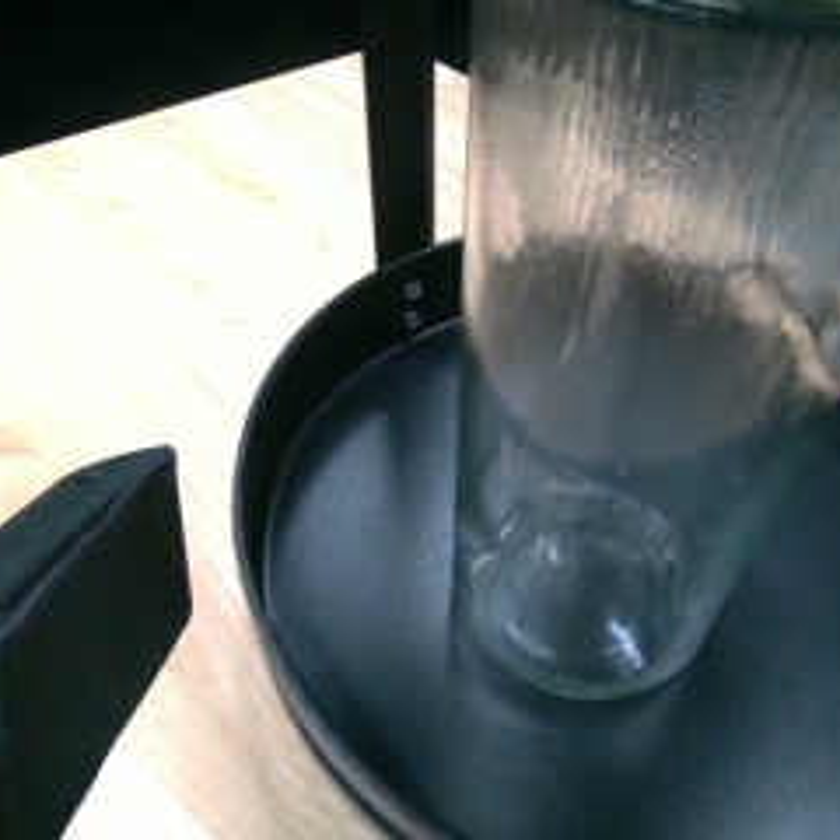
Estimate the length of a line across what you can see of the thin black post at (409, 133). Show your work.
True span ≈ 2.2 cm
Endpoints: (369, 133), (432, 133)
Span in the image = 432 − 369 = 63 px
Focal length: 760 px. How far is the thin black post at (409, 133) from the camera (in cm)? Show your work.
Depth = focal length × true span ÷ span in the image = 760 × 2.2 ÷ 63 = 26.5 cm
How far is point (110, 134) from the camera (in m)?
0.429
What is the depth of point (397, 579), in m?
0.239
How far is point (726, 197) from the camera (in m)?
0.107
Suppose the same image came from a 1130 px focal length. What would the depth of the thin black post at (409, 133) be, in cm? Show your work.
Depth = focal length × true span ÷ span in the image = 1130 × 2.2 ÷ 63 = 39.5 cm
